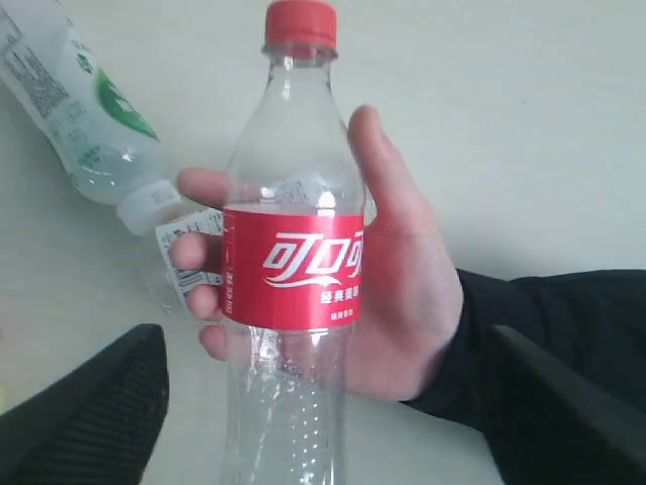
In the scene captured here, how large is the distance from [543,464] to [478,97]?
0.363 metres

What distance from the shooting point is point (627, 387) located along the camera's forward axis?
0.258 metres

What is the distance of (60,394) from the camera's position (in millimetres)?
84

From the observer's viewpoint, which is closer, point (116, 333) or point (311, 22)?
point (311, 22)

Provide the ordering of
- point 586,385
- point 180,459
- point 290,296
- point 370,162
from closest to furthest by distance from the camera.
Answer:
1. point 586,385
2. point 290,296
3. point 370,162
4. point 180,459

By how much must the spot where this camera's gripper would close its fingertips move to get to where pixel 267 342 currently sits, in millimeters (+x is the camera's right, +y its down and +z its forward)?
(-21, 9, 57)

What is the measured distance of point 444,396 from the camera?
24.3 cm

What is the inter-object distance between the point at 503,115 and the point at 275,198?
0.302 meters

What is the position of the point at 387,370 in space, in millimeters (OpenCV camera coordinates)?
(31, 71, 239)

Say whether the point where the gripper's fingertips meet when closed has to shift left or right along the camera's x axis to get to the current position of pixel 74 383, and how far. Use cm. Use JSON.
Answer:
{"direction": "left", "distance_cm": 4.5}

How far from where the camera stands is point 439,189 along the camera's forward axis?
1.299 feet

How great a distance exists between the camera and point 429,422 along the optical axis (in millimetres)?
363

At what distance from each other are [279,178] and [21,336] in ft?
0.957

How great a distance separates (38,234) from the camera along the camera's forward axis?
37.0 cm

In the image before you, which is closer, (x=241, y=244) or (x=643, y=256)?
(x=241, y=244)

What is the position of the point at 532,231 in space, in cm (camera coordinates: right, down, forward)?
(16.7, 0.7, 39.6)

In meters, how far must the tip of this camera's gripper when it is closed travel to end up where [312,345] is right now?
0.060

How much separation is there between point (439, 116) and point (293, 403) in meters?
0.290

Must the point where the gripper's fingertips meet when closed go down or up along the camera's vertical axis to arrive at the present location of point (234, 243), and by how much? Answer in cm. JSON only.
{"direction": "up", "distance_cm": 2.7}

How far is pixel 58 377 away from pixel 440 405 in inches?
10.59

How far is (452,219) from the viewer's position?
393mm

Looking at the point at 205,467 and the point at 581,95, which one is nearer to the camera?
the point at 205,467

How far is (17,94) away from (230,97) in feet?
0.476

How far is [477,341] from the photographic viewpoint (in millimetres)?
241

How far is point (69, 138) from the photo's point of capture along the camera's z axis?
323 millimetres

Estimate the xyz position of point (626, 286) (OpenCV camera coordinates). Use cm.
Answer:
(17.5, 3.6, 28.8)

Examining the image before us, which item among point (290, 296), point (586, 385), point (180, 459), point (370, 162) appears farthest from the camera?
point (180, 459)
